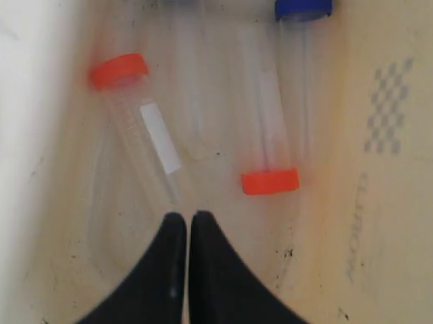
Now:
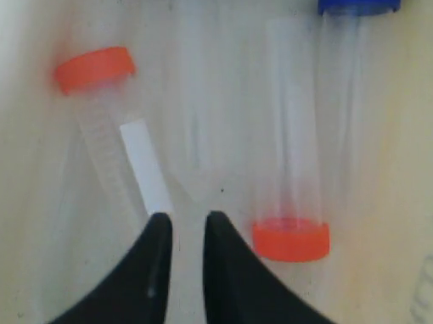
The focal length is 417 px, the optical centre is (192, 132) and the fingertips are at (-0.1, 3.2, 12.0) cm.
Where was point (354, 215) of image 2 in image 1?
[316, 162]
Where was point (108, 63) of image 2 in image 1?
[128, 65]
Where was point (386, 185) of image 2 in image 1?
[337, 137]
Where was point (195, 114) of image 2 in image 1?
[193, 99]
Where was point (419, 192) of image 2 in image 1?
[355, 135]
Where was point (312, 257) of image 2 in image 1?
[285, 188]
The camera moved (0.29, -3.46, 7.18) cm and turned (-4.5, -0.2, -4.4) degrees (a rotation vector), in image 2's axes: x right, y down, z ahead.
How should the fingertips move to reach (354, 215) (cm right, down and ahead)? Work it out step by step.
Same point in image 1: (316, 162)
Lens distortion: small
Without the rotation = (316, 162) rotated by (4.5, 0.2, 4.4) degrees = (316, 139)
Parallax in y = 139 − 215 = -76 px
Pixels from centre = 139 − 132 = 7 px
Depth = (focal length × move down − pixels from centre × move ahead) ÷ parallax = (417 × (-3.46) − 7 × 7.18) ÷ (-76) = (-1442.82 − 50.26) ÷ (-76) = -1493.08 ÷ (-76) = 19.6 cm
Right of the camera = (x − centre x) × depth ÷ focal length = (354 − 192) × 19.6 ÷ 417 = 7.6 cm
Down from the camera = (y − centre y) × depth ÷ focal length = (215 − 132) × 19.6 ÷ 417 = 3.9 cm
Offset = (right, down, depth) − fingertips = (7.6, 3.9, 19.6) − (-0.1, 3.2, 12.0) = (7.7, 0.7, 7.6) cm
Between the fingers? no
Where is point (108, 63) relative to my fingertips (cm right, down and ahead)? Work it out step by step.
Same point in image 1: (128, 65)
Lens distortion: small
Without the rotation = (128, 65) rotated by (4.5, 0.2, 4.4) degrees = (135, 26)
Parallax in y = 26 − 63 = -37 px
Pixels from centre = 26 − 132 = -106 px
Depth = (focal length × move down − pixels from centre × move ahead) ÷ parallax = (417 × (-3.46) − (-106) × 7.18) ÷ (-37) = (-1442.82 − (-761.08)) ÷ (-37) = -681.74 ÷ (-37) = 18.4 cm
Right of the camera = (x − centre x) × depth ÷ focal length = (108 − 192) × 18.4 ÷ 417 = -3.7 cm
Down from the camera = (y − centre y) × depth ÷ focal length = (63 − 132) × 18.4 ÷ 417 = -3.0 cm
Offset = (right, down, depth) − fingertips = (-3.7, -3.0, 18.4) − (-0.1, 3.2, 12.0) = (-3.6, -6.2, 6.4) cm
Between the fingers? no
